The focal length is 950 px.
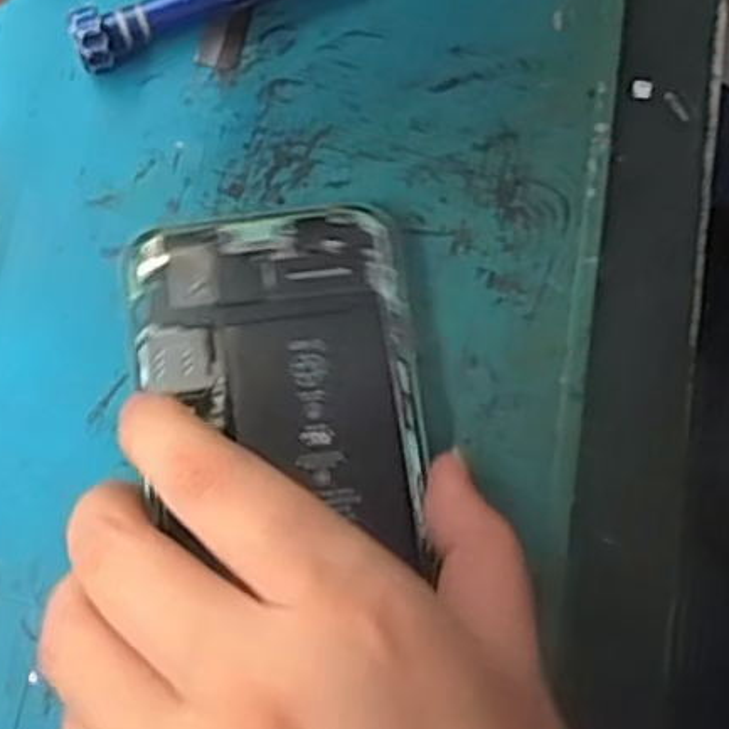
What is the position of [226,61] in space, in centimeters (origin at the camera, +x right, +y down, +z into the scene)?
(-4.0, -8.8, 27.2)

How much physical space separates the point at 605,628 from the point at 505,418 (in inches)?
2.25

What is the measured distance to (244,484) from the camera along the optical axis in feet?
0.606

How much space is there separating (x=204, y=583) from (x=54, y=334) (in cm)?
10.5

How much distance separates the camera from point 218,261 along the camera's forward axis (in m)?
0.257

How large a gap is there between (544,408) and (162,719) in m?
0.132

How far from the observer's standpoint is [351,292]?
10.13 inches

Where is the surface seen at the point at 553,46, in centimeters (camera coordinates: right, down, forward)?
(5.4, -9.2, 28.0)

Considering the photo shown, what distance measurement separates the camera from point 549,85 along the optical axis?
0.278m

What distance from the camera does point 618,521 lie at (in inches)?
10.23

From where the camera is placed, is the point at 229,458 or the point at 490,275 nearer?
the point at 229,458

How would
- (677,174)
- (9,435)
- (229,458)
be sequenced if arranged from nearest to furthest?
(229,458) < (9,435) < (677,174)

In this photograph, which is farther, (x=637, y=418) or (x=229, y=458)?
(x=637, y=418)

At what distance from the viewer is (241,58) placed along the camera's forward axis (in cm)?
27.3

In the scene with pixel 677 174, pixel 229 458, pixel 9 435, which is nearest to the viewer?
pixel 229 458

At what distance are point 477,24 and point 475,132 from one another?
1.30 inches

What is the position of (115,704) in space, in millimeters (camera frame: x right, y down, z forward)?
(-47, 64, 179)

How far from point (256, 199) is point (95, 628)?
0.129 m

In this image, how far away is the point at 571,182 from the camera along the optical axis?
27.2cm

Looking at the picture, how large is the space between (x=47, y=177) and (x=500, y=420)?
143 millimetres

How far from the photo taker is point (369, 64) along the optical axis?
10.85 inches

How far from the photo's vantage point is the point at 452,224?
269 mm

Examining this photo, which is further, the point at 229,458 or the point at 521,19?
the point at 521,19
